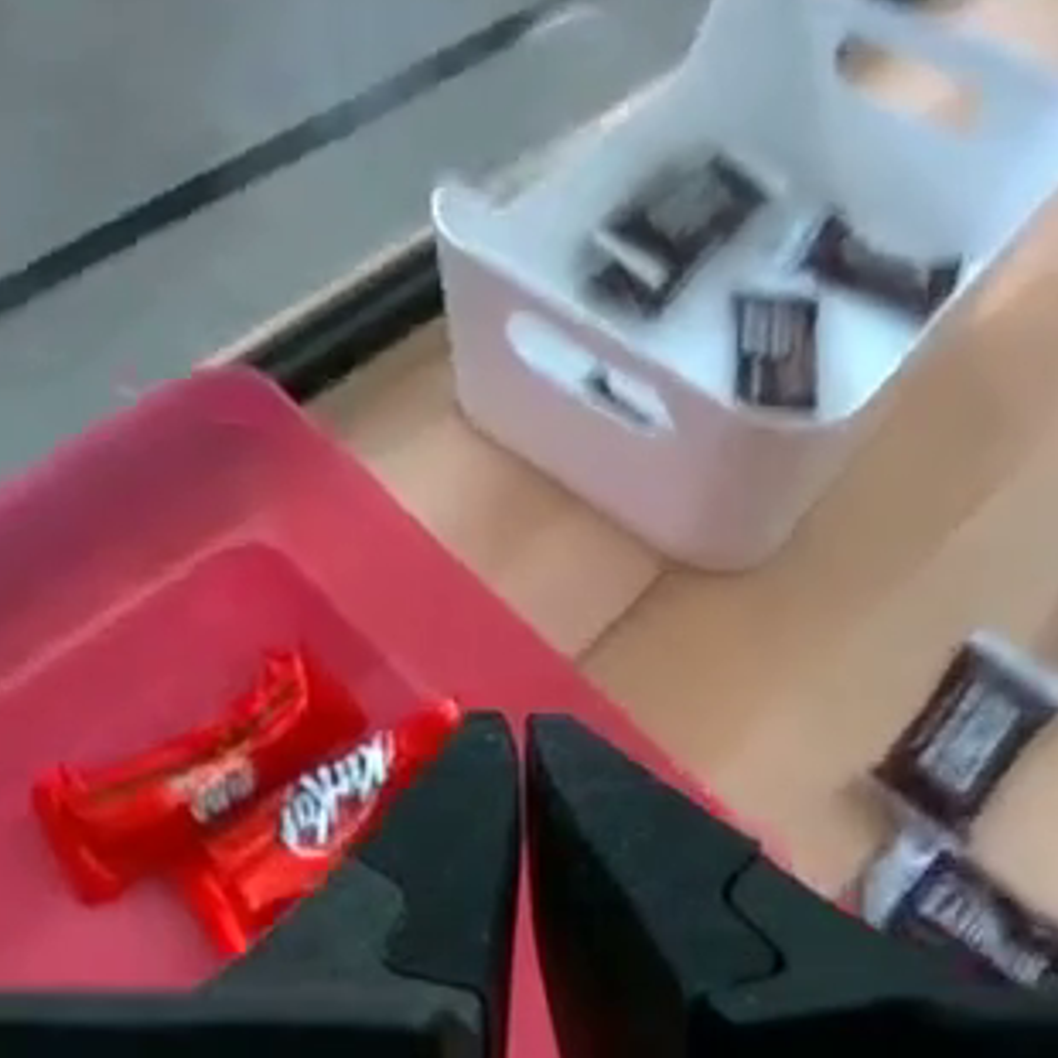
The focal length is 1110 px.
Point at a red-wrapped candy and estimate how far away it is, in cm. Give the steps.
Location: (124, 813)
Edges: (57, 848), (345, 693)
Apparent size = √((345 − 57)² + (848 − 693)²) = 327 px
Real size ≈ 8.4 cm
Depth = focal length × real size ÷ apparent size = 1110 × 8.4 ÷ 327 = 28.5 cm
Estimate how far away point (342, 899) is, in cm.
6.8
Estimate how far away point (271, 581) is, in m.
0.344
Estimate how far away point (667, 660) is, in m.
0.328
